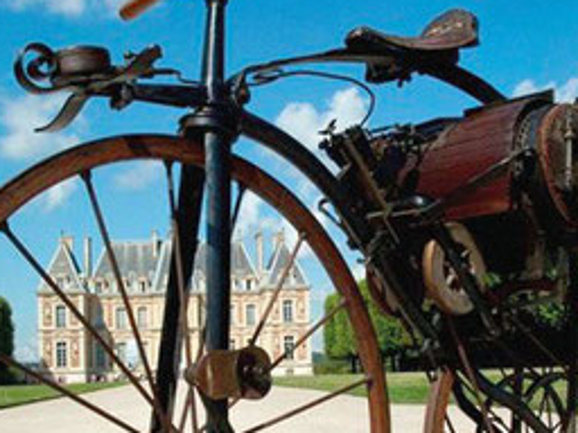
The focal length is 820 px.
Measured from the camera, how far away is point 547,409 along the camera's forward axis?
351 centimetres

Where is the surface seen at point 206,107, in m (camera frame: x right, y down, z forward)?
(-0.23, -0.30, 2.41)

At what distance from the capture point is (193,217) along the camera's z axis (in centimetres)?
254

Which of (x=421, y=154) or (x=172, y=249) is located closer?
(x=172, y=249)

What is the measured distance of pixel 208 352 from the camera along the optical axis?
2192mm

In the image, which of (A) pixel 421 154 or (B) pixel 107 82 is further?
(A) pixel 421 154

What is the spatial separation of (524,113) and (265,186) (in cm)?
106

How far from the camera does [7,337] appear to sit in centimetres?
7583

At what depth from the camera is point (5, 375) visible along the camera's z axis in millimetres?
65906

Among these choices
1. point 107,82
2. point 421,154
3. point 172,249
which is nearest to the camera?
point 107,82

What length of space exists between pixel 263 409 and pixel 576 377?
14.3 meters

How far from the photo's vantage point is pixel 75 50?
207cm

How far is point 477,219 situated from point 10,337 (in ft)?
264

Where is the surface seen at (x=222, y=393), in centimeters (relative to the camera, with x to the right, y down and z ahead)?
(-18, 48, 217)

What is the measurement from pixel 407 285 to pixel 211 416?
95 cm

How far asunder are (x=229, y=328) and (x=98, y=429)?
11.4m

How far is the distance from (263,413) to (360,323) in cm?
1342

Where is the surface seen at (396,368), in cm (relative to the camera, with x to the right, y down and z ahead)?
(634, 905, 4798)

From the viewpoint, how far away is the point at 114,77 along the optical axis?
2.08 m

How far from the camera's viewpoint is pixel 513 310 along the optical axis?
10.7ft

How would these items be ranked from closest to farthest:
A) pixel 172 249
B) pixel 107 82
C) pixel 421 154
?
pixel 107 82, pixel 172 249, pixel 421 154

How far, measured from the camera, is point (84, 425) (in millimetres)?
13997

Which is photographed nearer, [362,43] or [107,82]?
[107,82]
